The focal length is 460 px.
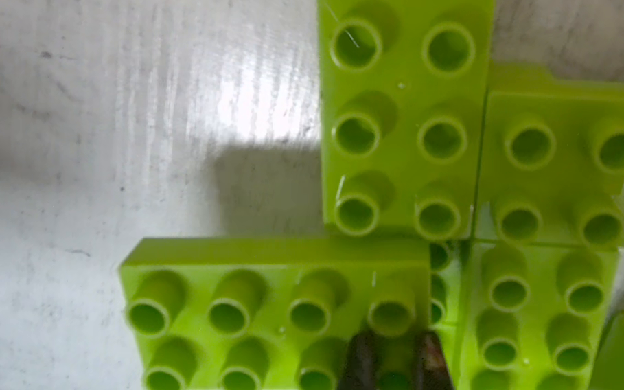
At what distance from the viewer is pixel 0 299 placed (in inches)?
6.33

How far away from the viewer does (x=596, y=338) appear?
10.5 cm

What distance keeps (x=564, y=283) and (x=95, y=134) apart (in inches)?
4.61

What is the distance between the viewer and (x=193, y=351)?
0.122 metres

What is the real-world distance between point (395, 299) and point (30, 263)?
0.358 ft

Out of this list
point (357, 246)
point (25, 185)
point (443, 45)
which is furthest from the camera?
point (25, 185)

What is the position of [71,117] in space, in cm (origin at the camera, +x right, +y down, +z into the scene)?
(-5.8, -2.0, 12.7)

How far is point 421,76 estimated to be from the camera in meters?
0.081

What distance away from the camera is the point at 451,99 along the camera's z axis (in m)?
0.082

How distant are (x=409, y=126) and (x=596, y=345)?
0.224 feet

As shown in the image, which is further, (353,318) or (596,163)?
(353,318)

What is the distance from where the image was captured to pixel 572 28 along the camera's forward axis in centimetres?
9.2

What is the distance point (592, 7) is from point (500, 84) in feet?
0.102

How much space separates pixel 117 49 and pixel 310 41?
0.046m

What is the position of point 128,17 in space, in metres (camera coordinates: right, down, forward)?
(-0.042, -0.039, 0.111)

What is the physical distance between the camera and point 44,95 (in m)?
0.125

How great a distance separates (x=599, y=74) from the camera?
9.5 cm

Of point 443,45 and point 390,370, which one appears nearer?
point 443,45

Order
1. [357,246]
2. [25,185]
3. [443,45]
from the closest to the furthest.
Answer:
1. [443,45]
2. [357,246]
3. [25,185]

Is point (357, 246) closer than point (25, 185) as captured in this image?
Yes

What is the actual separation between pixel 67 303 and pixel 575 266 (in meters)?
0.141

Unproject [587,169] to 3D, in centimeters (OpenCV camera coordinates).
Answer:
(5.5, -0.4, 8.4)

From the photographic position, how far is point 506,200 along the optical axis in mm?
88
